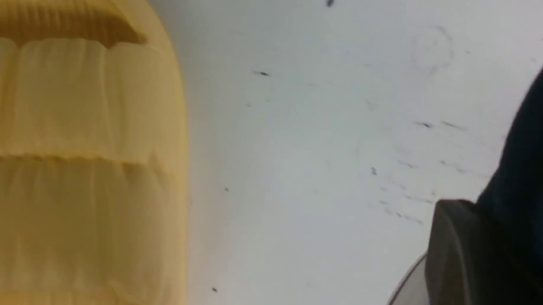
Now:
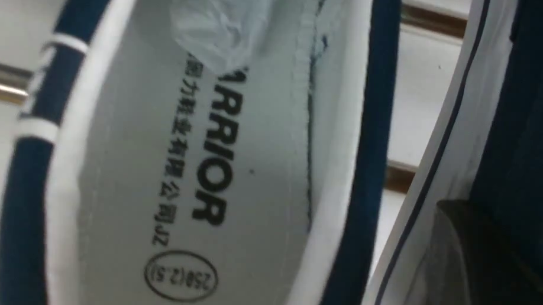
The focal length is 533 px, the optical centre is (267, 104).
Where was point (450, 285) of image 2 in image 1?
on the gripper
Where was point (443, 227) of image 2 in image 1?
on the gripper
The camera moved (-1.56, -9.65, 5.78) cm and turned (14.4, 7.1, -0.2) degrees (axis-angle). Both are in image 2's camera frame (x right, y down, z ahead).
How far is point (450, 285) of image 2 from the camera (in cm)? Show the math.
In image 1: it moves with the camera, so can't triangulate
Estimated depth ≈ 10.2 cm
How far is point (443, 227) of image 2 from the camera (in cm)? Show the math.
In image 1: it moves with the camera, so can't triangulate
Estimated depth ≈ 11.0 cm
